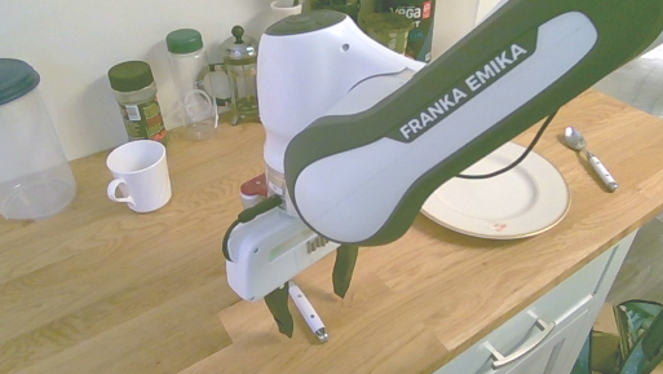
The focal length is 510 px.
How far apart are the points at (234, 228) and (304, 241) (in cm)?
7.9
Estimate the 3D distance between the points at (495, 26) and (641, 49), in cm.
7.3
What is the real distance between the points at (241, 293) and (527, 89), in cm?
32.5
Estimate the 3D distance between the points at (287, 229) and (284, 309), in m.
0.112
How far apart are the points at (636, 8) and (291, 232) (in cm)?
33.7
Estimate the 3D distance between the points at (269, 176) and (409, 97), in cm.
21.4
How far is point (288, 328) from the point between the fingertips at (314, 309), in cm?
5.2
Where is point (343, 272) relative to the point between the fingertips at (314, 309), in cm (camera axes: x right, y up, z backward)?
3.4, 4.5, 0.2
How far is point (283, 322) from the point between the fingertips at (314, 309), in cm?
5.9
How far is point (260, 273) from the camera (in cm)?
47.7
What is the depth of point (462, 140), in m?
0.289
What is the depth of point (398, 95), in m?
0.300
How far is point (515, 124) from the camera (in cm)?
27.6
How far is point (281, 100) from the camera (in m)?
0.414
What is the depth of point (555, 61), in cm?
25.7
